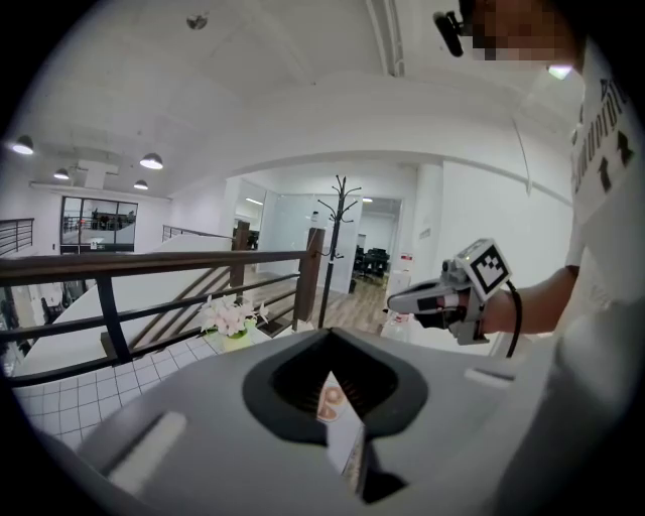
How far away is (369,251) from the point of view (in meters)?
5.208

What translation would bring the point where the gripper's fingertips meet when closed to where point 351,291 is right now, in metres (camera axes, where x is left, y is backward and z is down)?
(-0.642, -3.489, 0.831)

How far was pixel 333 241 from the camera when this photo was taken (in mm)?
1307

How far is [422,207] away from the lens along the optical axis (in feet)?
6.661

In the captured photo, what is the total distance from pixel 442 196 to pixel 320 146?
4.558 ft

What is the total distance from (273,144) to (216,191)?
200.0 centimetres

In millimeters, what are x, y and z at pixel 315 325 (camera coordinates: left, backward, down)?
(118, -1954, 951)

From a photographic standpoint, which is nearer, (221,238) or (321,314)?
(321,314)

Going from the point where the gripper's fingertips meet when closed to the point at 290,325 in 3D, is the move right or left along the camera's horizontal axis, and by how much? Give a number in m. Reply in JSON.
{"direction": "left", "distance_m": 0.359}

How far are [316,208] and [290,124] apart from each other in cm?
210.6

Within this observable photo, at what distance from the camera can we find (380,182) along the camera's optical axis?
3.024m

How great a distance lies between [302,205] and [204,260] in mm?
3477

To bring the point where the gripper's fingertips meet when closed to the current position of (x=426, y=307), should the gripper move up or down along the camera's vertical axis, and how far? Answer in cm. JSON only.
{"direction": "down", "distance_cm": 2.5}

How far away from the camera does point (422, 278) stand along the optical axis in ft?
4.900

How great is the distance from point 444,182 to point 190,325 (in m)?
3.394

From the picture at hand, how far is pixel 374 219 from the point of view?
16.669 ft

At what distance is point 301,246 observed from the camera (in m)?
3.824

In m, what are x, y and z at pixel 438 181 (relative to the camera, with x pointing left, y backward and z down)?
(-1.194, -1.266, -0.772)

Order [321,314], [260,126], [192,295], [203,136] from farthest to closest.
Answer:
1. [203,136]
2. [260,126]
3. [192,295]
4. [321,314]

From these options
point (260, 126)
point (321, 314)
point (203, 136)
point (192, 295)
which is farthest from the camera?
point (203, 136)

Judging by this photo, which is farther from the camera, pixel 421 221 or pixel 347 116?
pixel 421 221

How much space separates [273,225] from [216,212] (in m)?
1.630

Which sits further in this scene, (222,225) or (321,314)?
(222,225)

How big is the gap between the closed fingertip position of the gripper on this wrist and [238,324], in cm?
40.6

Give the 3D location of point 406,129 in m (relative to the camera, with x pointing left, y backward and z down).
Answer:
(-0.835, -1.159, -1.288)

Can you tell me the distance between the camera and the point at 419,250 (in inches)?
73.84

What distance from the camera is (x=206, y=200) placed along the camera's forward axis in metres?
2.983
